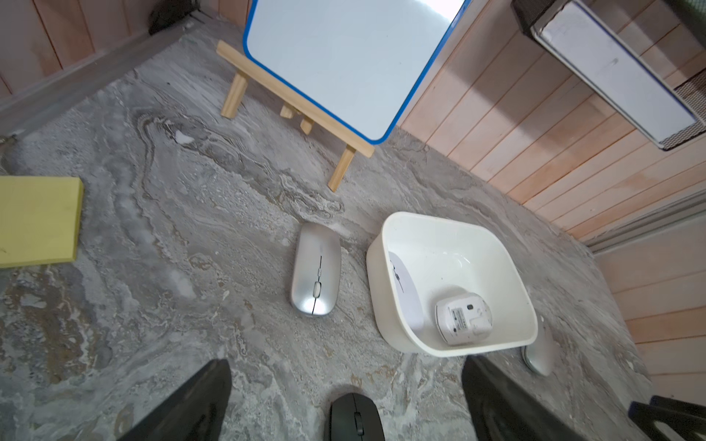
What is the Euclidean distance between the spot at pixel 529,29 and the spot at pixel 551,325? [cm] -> 45.2
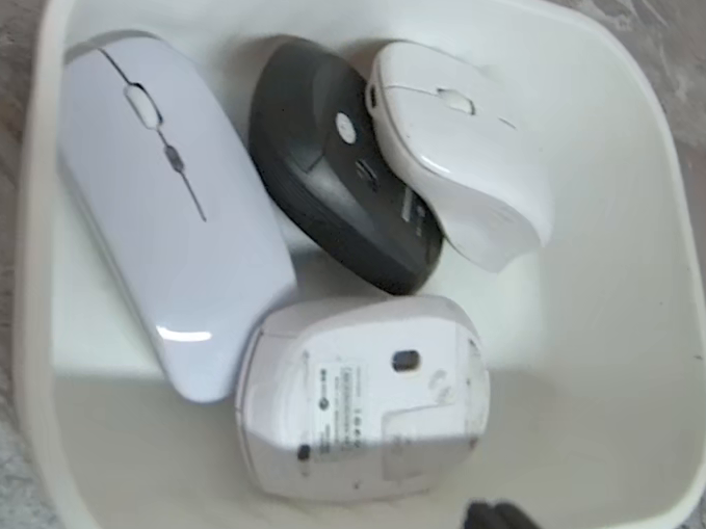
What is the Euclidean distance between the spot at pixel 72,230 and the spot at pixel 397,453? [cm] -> 12.1
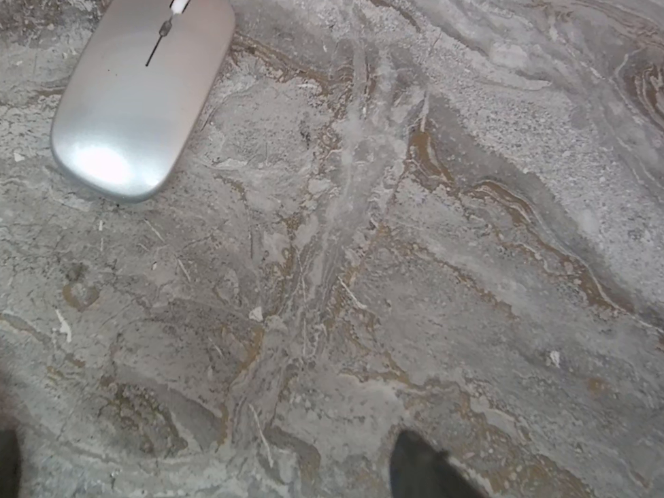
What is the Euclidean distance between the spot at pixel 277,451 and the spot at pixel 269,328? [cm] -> 4.5
